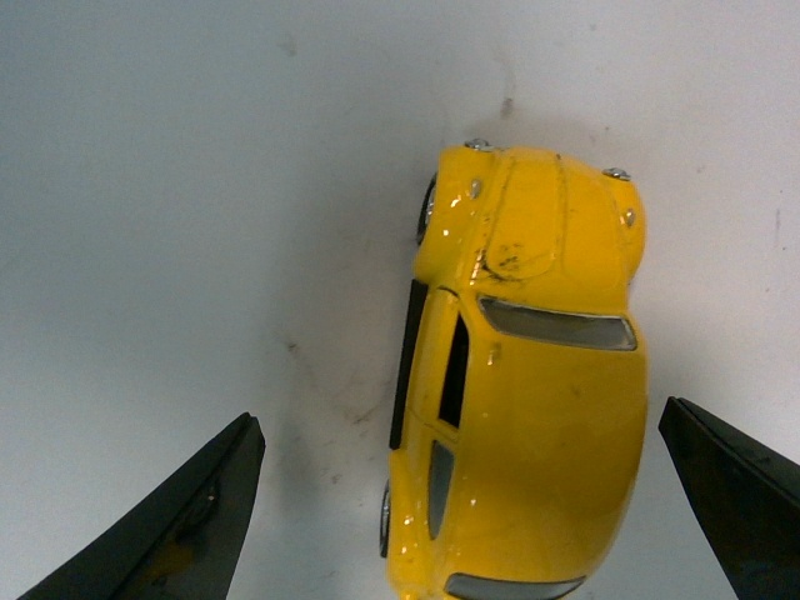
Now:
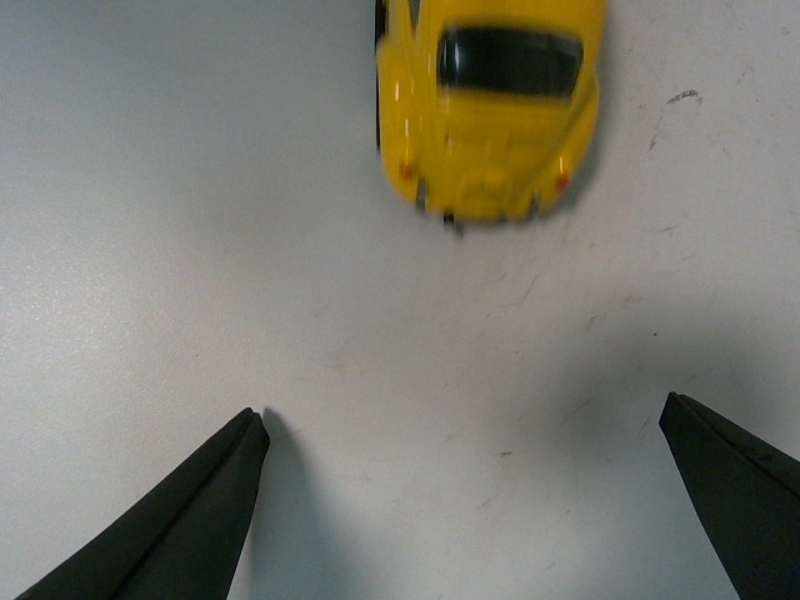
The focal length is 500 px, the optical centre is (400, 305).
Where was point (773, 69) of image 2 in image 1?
out of view
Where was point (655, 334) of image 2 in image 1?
out of view
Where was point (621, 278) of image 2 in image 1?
out of view
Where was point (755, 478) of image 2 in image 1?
on the gripper
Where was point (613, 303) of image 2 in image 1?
out of view
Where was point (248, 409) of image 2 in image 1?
on the gripper
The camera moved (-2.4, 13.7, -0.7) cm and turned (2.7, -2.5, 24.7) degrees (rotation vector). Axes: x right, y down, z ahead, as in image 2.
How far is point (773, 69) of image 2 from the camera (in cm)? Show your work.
Match in image 1: out of view, so can't triangulate
Depth by eye ≈ 13.0 cm
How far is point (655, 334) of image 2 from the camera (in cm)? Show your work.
Match in image 1: out of view, so can't triangulate
Depth by eye ≈ 11.9 cm
